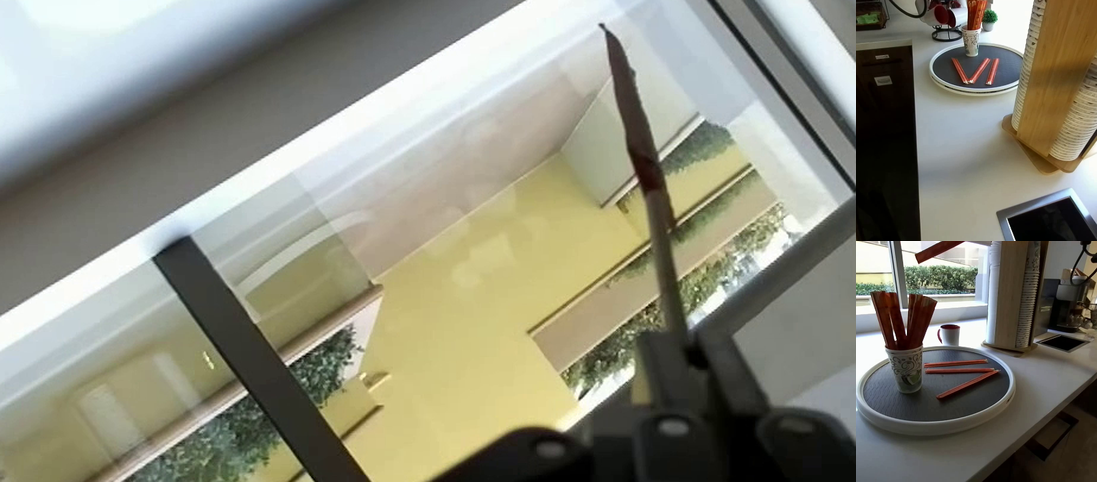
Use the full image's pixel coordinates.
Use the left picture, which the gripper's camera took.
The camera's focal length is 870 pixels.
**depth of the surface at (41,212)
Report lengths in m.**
0.930 m

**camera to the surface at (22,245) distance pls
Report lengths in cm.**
92.0 cm

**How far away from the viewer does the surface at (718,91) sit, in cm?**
137.4 cm

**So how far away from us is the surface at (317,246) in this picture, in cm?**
131.7 cm

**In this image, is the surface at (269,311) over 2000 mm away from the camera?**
no

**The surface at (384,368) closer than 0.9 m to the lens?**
no

